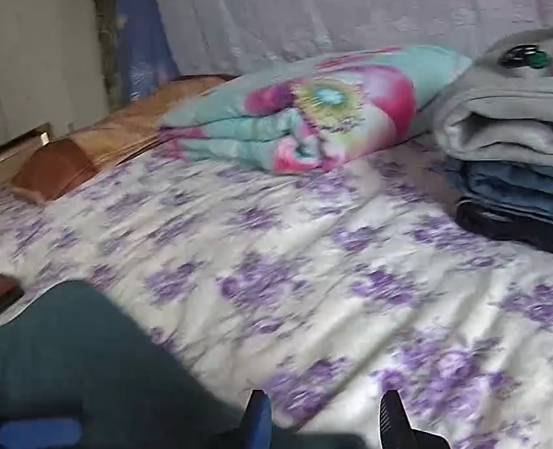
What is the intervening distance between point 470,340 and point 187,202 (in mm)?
359

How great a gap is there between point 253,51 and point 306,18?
0.191 m

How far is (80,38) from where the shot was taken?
1.497 metres

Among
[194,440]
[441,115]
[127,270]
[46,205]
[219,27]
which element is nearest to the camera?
[194,440]

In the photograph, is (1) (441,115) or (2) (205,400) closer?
(2) (205,400)

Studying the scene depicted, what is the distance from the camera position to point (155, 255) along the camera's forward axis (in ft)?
1.138

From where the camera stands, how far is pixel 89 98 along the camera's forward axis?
1617 mm

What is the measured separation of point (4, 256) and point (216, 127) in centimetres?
36.0

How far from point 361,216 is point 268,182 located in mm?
144

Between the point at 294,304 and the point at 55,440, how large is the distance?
182mm

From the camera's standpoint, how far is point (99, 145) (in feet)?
2.407

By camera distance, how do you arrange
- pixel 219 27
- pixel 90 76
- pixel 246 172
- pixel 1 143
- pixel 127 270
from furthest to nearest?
pixel 90 76 → pixel 1 143 → pixel 219 27 → pixel 246 172 → pixel 127 270

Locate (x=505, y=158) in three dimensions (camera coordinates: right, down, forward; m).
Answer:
(0.166, -0.056, 0.263)

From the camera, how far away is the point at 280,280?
30.3 centimetres

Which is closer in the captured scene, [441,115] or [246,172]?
[441,115]

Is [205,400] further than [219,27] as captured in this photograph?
No

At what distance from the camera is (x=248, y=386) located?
0.707 ft

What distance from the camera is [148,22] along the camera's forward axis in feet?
4.383

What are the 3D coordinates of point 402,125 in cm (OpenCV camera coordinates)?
(16.2, -13.6, 50.7)

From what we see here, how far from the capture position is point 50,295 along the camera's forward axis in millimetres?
266

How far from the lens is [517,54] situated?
0.290 meters

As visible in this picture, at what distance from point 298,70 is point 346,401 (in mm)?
559

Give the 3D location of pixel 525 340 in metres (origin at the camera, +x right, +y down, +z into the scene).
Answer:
(0.145, 0.063, 0.195)
